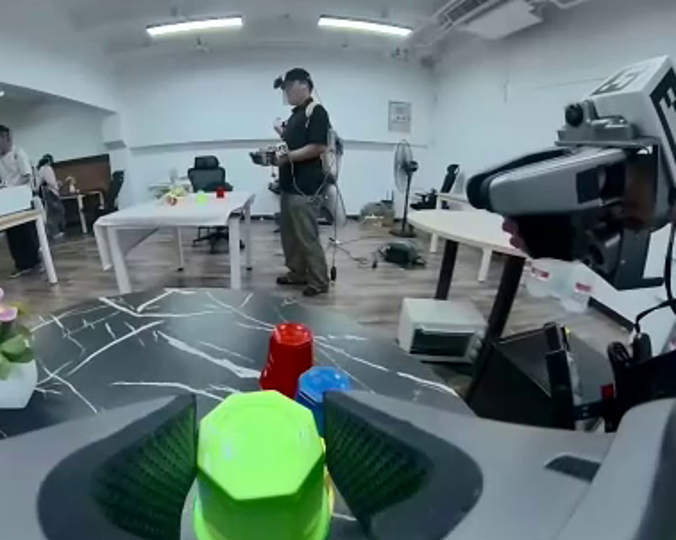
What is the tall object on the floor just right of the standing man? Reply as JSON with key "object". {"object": "pedestal fan"}
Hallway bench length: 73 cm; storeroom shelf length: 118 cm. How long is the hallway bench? The hallway bench is 73 cm long.
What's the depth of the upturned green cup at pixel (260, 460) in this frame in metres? about 0.08 meters
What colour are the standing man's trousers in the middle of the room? They are a dull olive-grey.
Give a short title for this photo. Gripper at work in a shared workspace
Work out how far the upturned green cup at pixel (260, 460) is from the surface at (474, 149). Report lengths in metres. about 4.61 meters
